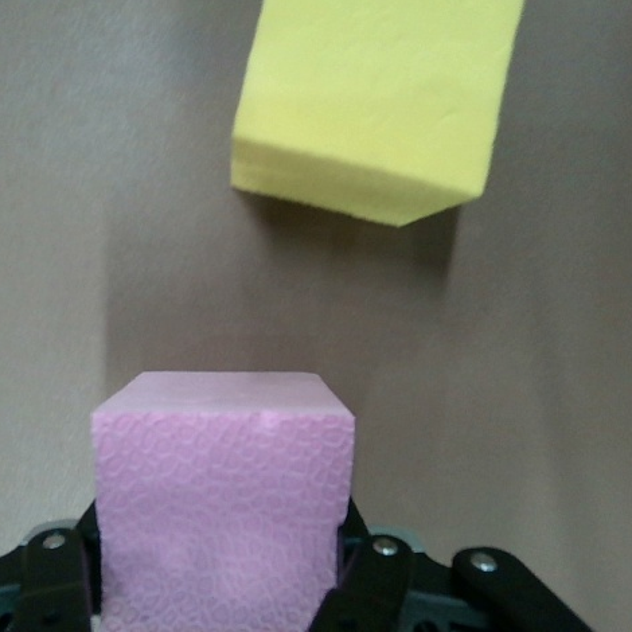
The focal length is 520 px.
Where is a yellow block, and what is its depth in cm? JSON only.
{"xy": [377, 94], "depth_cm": 11.7}
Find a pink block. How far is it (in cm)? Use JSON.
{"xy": [222, 503], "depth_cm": 11.7}
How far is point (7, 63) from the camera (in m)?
0.166
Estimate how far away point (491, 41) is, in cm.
11.9
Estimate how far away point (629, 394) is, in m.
0.187
